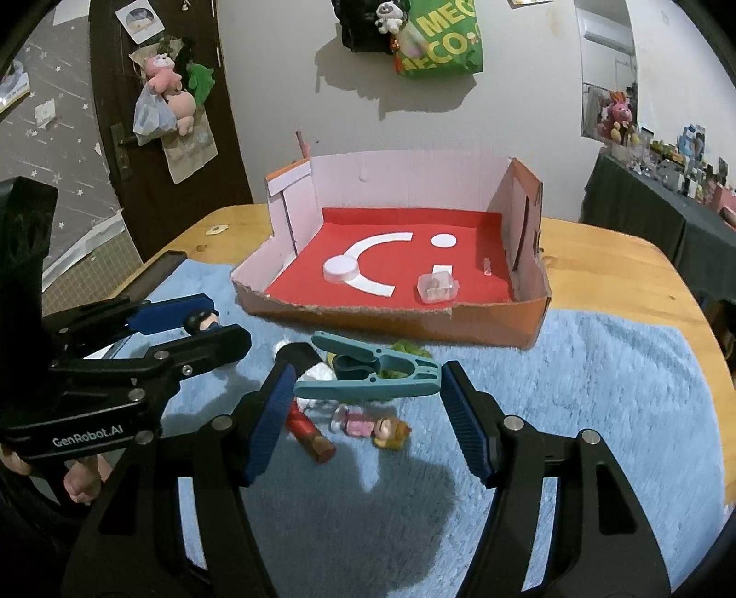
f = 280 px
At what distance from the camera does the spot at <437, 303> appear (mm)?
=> 251mm.
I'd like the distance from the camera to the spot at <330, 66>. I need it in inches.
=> 38.1in.
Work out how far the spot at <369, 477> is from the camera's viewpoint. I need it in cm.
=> 14.6cm.
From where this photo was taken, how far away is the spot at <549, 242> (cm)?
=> 33.5cm.
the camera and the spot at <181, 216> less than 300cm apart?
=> Yes.
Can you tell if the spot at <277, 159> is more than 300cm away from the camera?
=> No.
